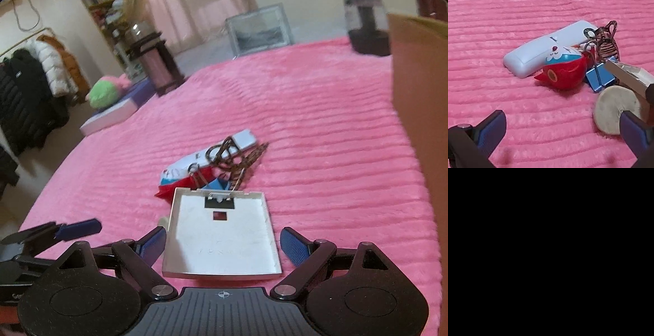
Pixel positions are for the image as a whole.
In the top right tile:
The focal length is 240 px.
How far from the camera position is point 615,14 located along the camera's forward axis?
378 millimetres

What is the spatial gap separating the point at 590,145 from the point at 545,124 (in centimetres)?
4.5

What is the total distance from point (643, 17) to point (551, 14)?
0.164 metres

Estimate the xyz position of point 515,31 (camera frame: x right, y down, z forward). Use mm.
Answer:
(-49, -72, 319)

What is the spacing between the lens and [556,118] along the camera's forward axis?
219 mm

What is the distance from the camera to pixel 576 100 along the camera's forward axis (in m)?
0.238

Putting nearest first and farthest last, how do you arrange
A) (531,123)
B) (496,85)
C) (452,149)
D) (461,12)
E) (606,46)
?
(452,149) → (531,123) → (496,85) → (606,46) → (461,12)

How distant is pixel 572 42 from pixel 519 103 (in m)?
0.109

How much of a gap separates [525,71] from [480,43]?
80 millimetres

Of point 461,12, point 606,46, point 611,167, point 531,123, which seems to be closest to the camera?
point 611,167

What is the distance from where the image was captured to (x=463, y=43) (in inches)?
11.41

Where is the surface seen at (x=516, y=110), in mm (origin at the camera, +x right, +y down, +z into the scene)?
(-33, 25, 224)

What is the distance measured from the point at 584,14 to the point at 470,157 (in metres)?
0.329

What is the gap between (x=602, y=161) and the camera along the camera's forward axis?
18.8 centimetres

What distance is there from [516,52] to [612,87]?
0.119 m

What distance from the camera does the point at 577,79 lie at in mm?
236

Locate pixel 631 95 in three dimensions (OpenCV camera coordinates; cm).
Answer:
(7.0, 1.1, 19.9)

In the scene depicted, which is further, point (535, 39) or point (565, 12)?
point (565, 12)

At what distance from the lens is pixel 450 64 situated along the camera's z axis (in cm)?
26.0

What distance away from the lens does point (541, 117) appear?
219 mm

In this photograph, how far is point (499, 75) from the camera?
0.257 m

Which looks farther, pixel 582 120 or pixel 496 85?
pixel 496 85

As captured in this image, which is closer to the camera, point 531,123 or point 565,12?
point 531,123
